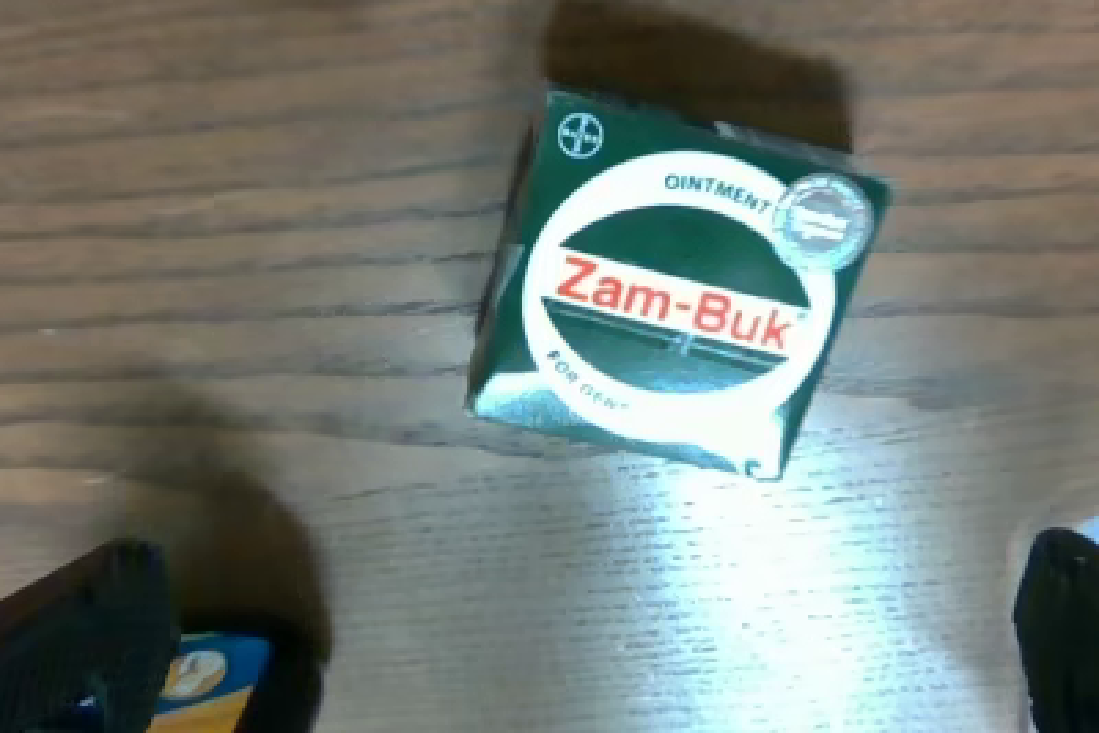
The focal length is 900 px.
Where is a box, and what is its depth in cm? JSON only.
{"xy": [690, 226], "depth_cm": 15.3}
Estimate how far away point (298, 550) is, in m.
0.21
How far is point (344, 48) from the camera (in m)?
0.17
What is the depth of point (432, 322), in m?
0.19
